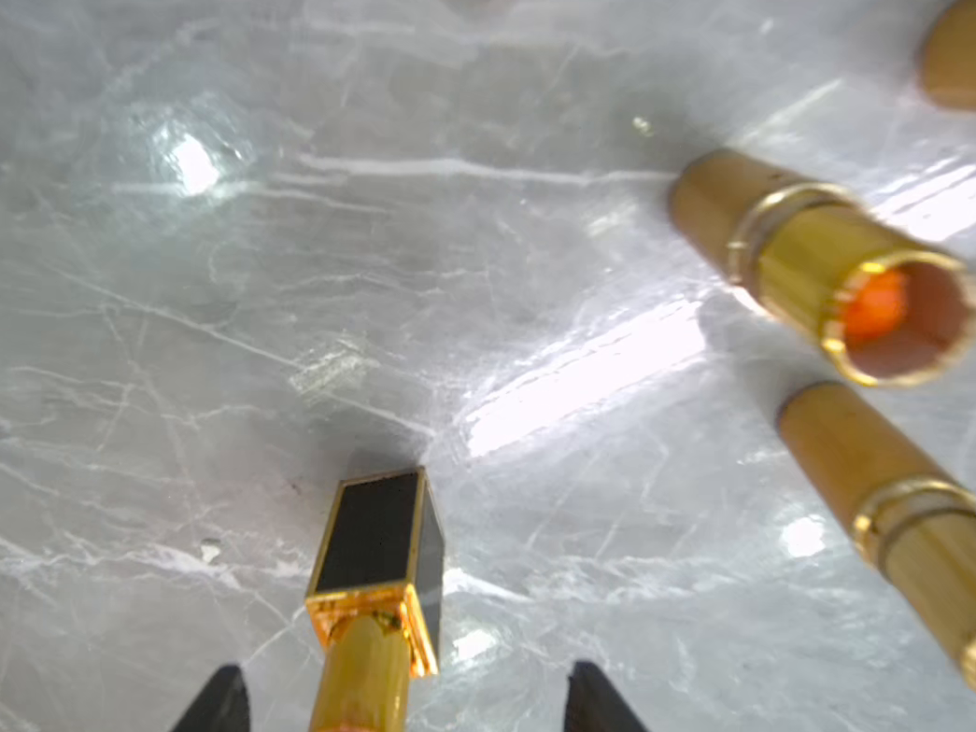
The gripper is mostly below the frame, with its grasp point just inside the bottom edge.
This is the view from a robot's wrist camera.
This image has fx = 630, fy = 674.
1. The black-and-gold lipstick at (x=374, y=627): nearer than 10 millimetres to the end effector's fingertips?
no
